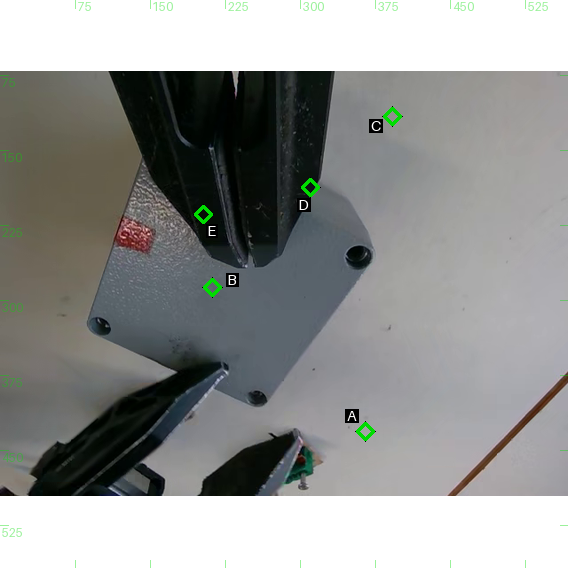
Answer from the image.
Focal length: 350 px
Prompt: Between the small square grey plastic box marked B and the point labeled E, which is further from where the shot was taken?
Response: small square grey plastic box marked B

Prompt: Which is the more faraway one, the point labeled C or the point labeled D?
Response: point labeled C

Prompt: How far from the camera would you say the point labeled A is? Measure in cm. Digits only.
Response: 21.5

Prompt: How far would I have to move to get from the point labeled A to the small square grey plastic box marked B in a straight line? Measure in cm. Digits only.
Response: 15.7

